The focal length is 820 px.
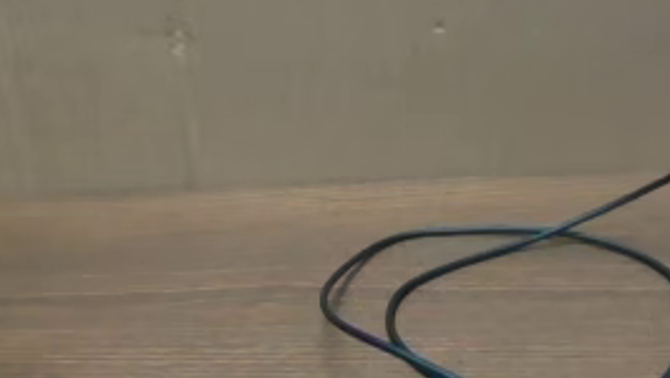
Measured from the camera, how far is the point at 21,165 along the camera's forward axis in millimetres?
652

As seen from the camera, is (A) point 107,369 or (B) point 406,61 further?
(B) point 406,61

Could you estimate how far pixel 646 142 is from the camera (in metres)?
0.606

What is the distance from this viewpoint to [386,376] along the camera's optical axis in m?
0.408

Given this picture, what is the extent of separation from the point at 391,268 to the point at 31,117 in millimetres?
322

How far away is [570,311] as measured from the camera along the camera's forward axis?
451 millimetres

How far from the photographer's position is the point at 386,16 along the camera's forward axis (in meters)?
0.586

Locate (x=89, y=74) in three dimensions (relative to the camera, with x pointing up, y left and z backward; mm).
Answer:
(87, 188, -618)

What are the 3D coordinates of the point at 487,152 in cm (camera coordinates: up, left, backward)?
(2.6, -11.2, -61.8)

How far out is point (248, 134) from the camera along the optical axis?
2.058 ft

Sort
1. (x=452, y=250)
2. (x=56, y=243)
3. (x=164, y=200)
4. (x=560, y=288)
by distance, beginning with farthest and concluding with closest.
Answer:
(x=164, y=200) > (x=56, y=243) > (x=452, y=250) > (x=560, y=288)

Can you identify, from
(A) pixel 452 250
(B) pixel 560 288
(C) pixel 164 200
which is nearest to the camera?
(B) pixel 560 288

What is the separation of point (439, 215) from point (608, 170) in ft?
0.462

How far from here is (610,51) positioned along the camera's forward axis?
22.98 inches

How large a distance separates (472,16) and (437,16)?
2.4cm

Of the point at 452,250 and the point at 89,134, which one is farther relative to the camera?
the point at 89,134

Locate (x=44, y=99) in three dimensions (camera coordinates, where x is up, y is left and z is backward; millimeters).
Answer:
(70, 228, -629)

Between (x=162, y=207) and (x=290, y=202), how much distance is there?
0.326ft

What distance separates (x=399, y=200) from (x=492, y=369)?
205 millimetres

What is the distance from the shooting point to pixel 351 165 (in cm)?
63.0

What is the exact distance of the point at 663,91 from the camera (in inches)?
23.26

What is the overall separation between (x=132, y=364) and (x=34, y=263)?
15.8cm
